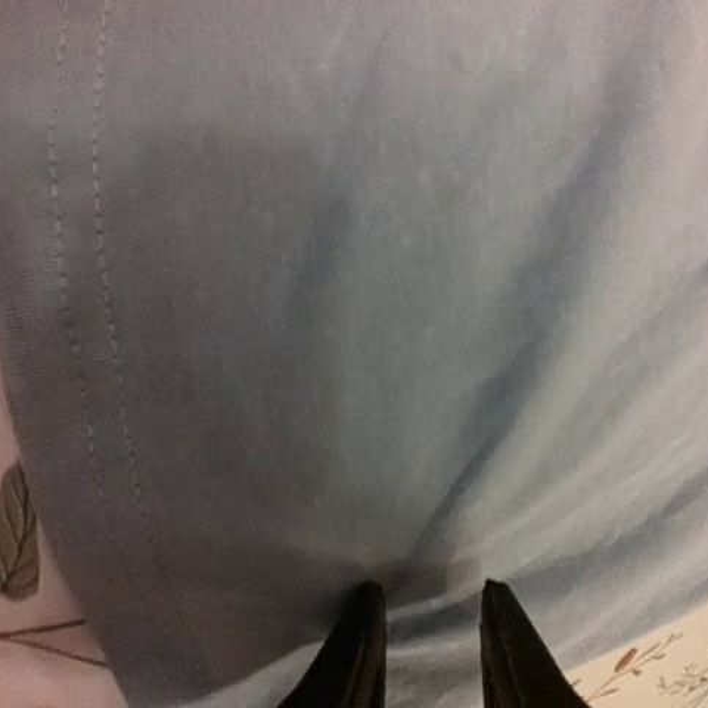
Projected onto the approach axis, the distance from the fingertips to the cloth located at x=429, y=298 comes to 16mm.
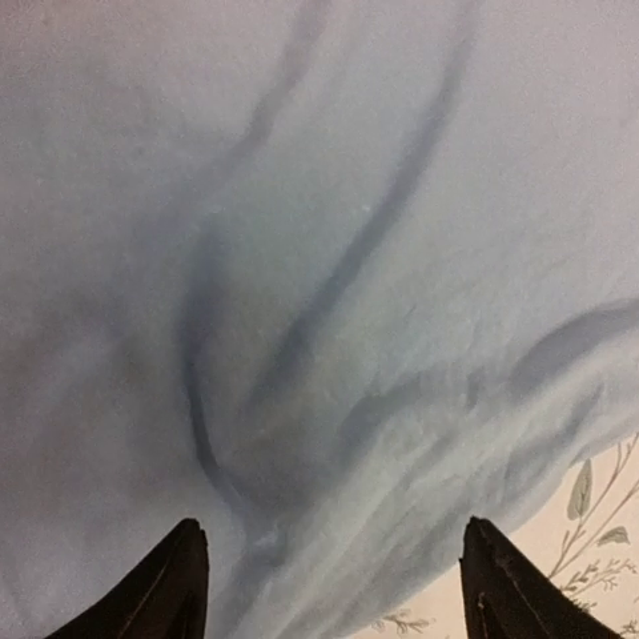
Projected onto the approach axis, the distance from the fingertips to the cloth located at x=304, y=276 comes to 64mm.
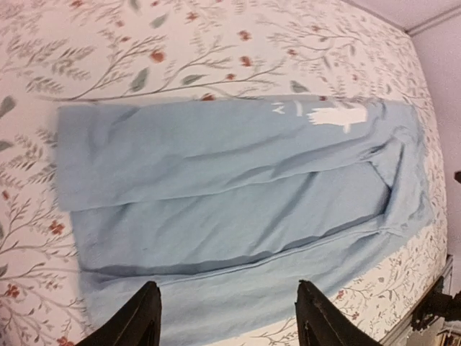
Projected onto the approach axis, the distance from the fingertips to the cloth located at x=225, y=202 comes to 147mm.
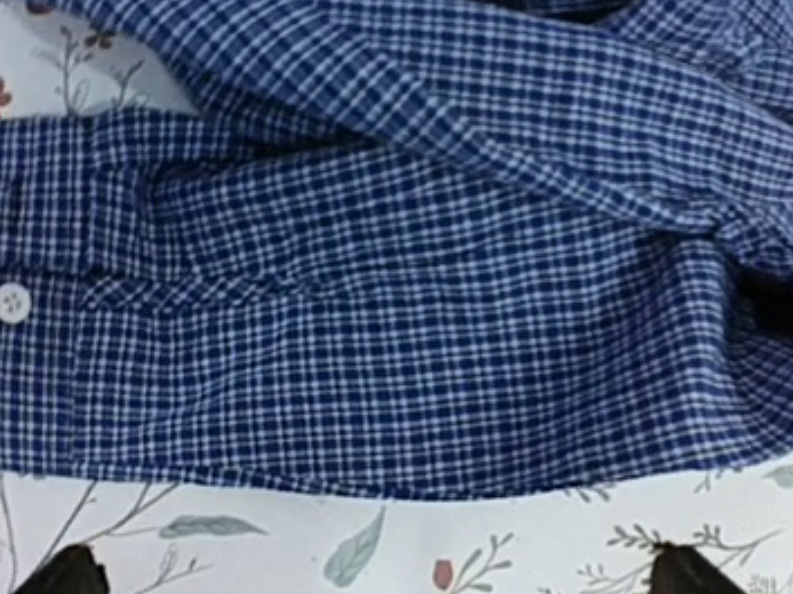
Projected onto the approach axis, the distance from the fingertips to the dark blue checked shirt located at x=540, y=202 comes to 138mm.
